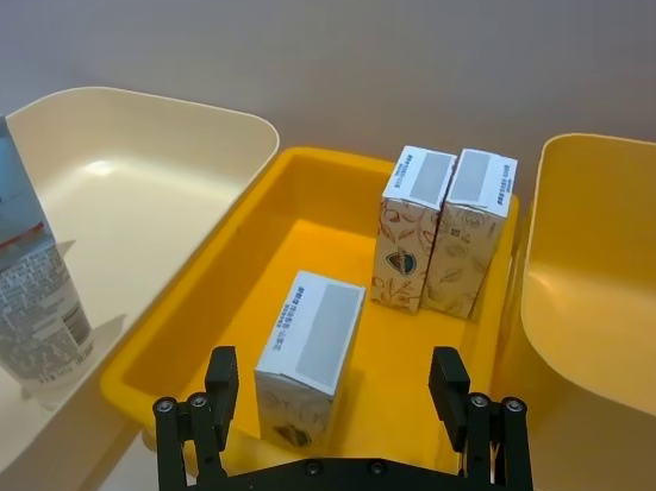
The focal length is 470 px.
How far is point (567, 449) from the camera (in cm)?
20.4
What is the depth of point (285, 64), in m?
0.358
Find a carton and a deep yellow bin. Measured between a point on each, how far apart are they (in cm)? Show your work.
Carton: at (475, 212), depth ≈ 26.7 cm
Deep yellow bin: at (592, 348), depth ≈ 32.2 cm
Difference across the image ≈ 13.4 cm
Depth difference = 32.2 - 26.7 = 5.5 cm
Straight-line distance = √(difference across the image² + depth difference²) = √(13.4² + 5.5²) = 14.5 cm
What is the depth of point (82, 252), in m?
0.398
